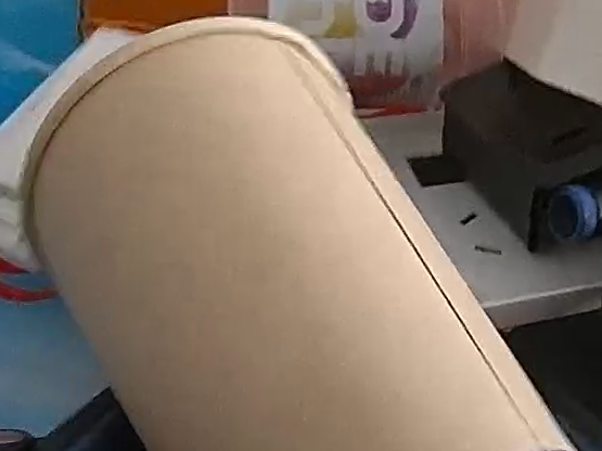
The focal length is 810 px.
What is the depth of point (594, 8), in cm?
18.6
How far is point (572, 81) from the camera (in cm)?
19.1
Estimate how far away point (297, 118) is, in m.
0.125
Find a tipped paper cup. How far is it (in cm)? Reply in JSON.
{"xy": [271, 275], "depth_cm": 11.0}
